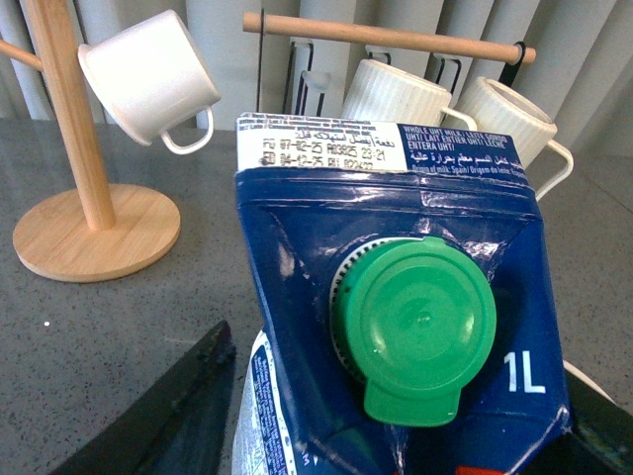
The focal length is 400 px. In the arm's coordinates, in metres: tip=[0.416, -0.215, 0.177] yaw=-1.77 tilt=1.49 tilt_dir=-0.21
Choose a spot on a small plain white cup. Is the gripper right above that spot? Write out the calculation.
Small plain white cup: pixel (149, 77)
Going straight down, the gripper lands at: (350, 326)
Offset right in the picture ≈ -0.115 m
Offset up in the picture ≈ 0.191 m
Picture right, in the arm's axes = (cos(yaw), sin(yaw)) = (cos(-1.77), sin(-1.77)) = (-0.198, -0.980)
Picture up, in the arm's axes = (-sin(yaw), cos(yaw)) = (0.980, -0.198)
Move = offset right × picture right + offset up × picture up = -0.115 × (-0.198, -0.980) + 0.191 × (0.980, -0.198) = (0.210, 0.075) m
Target = tip + move = (0.416, -0.215) + (0.210, 0.075) = (0.626, -0.140) m
Distance to move = √(0.210² + 0.075²) = 0.223 m
Lined up (within 0.02 m)? 0.223 ≥ 0.02, so no
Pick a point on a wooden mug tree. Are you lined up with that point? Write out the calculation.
Wooden mug tree: pixel (83, 189)
Going straight down, the gripper lands at: (350, 326)
Offset right in the picture ≈ -0.175 m
Offset up in the picture ≈ 0.202 m
Picture right, in the arm's axes = (cos(yaw), sin(yaw)) = (cos(-1.77), sin(-1.77)) = (-0.198, -0.980)
Picture up, in the arm's axes = (-sin(yaw), cos(yaw)) = (0.980, -0.198)
Move = offset right × picture right + offset up × picture up = -0.175 × (-0.198, -0.980) + 0.202 × (0.980, -0.198) = (0.233, 0.132) m
Target = tip + move = (0.416, -0.215) + (0.233, 0.132) = (0.649, -0.083) m
Distance to move = √(0.233² + 0.132²) = 0.268 m
Lined up (within 0.02 m)? 0.268 ≥ 0.02, so no
